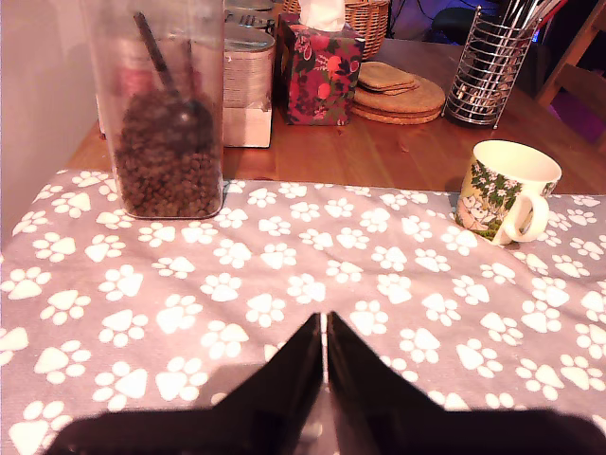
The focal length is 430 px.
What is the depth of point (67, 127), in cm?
76.9
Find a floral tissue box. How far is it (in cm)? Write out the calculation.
Location: (322, 75)
Endpoints: (314, 124), (322, 31)
Size in pixels = √((322 − 314)² + (124 − 31)²) = 93 px
Real size ≈ 12.3 cm
Depth = focal length × real size / size in pixels = 430 × 12.3 / 93 = 56.9 cm
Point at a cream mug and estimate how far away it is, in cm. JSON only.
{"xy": [502, 192], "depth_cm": 40.2}
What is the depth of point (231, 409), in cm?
7.6
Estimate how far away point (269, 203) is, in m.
0.449
